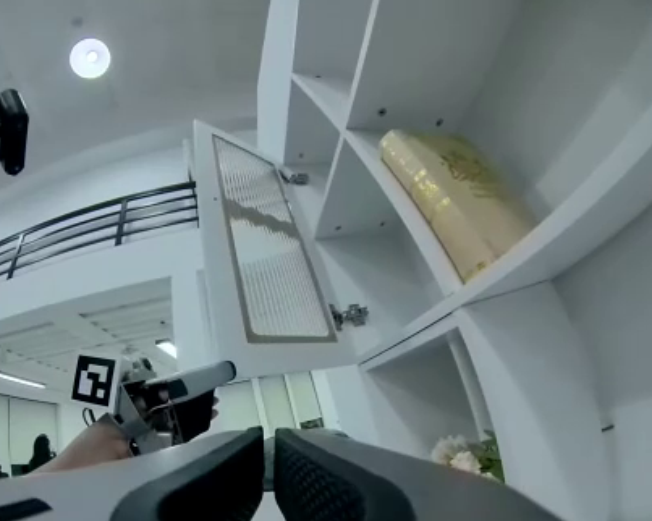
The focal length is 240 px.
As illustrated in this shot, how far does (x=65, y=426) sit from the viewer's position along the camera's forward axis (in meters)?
2.777

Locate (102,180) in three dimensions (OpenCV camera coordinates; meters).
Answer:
(-3.135, -1.365, 2.629)

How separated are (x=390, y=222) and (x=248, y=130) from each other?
3744 millimetres

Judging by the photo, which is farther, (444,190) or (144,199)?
(144,199)

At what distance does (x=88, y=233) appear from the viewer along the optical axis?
6.385 ft

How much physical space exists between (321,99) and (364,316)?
0.461 meters

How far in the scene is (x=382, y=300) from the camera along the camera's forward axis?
1.879 feet

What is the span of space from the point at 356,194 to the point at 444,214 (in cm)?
29.9

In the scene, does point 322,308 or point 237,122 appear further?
point 237,122

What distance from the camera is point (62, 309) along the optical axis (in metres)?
1.438

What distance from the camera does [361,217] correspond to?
623 mm

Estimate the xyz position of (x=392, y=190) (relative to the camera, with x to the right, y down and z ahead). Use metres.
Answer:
(0.090, -0.095, 0.336)

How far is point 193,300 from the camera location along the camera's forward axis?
1.651 meters

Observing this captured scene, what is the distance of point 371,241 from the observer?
66.7 centimetres

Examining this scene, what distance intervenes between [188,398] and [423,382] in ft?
1.472

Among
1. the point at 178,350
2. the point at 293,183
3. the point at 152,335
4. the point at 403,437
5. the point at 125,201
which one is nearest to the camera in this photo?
the point at 403,437

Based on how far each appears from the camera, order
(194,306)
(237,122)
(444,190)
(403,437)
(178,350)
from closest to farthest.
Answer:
1. (444,190)
2. (403,437)
3. (178,350)
4. (194,306)
5. (237,122)

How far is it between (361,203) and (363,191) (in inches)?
1.33

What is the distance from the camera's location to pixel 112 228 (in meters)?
2.081

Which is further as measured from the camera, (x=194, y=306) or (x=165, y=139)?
(x=165, y=139)

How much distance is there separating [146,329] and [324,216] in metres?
3.357

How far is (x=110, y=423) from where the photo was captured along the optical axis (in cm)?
15.8

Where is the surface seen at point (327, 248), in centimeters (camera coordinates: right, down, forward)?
(0.5, -3.1, 62.3)
